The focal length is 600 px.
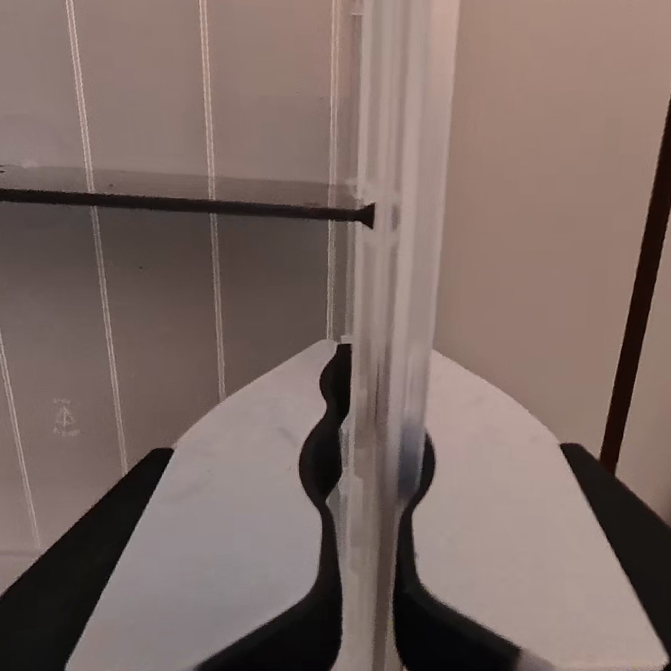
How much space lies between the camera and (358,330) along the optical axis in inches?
5.28

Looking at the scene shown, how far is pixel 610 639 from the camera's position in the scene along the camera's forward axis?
0.204 ft

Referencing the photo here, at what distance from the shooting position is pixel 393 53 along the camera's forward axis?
9.5 centimetres

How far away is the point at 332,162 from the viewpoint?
174 millimetres

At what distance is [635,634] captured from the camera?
0.205 ft

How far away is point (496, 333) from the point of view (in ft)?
0.614

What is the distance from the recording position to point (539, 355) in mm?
188

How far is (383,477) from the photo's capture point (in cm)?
10.2
